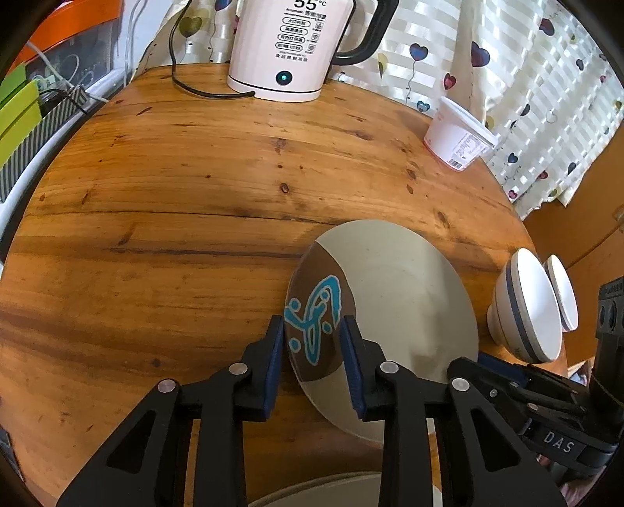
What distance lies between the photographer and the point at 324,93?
32.0cm

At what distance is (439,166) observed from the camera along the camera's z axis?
0.306 metres

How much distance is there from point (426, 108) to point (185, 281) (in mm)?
658

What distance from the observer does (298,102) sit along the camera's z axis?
0.276m

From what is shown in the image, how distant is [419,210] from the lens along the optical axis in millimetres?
227

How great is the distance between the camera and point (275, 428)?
106 mm

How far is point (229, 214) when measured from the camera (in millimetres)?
160

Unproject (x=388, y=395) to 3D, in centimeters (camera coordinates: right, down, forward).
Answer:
(2.5, 4.3, 6.6)

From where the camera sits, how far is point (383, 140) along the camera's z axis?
0.932 feet

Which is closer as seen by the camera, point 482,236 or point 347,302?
point 347,302

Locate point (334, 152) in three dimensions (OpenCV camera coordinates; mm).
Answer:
(25, -114, 232)

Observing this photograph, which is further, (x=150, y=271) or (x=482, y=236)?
(x=482, y=236)

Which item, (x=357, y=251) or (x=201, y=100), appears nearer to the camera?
(x=357, y=251)

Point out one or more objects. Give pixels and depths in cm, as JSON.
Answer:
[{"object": "grey plate", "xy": [398, 312], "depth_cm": 15.2}]

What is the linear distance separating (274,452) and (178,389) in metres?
0.074

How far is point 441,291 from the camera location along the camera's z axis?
0.165m

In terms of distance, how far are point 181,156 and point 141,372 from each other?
17.2 centimetres

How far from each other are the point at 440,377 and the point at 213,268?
0.166 m
